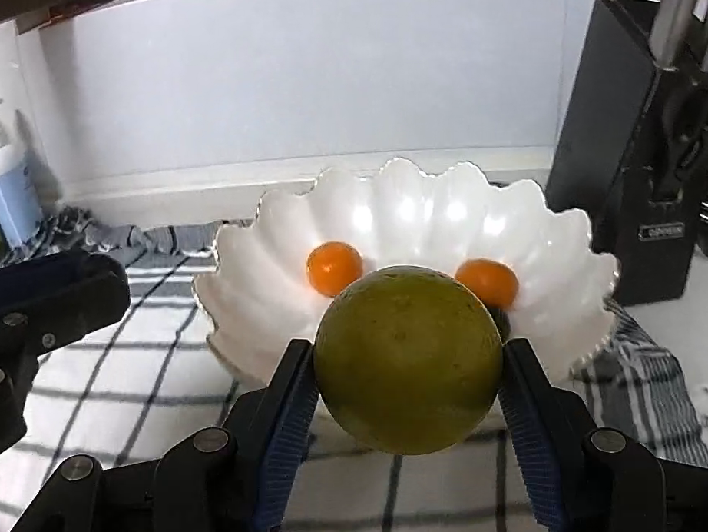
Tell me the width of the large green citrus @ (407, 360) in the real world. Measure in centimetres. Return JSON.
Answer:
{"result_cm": 4.3}
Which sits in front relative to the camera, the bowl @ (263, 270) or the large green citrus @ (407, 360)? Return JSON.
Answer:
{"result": "large green citrus"}
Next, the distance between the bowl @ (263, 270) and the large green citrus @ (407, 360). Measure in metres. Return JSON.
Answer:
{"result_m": 0.287}
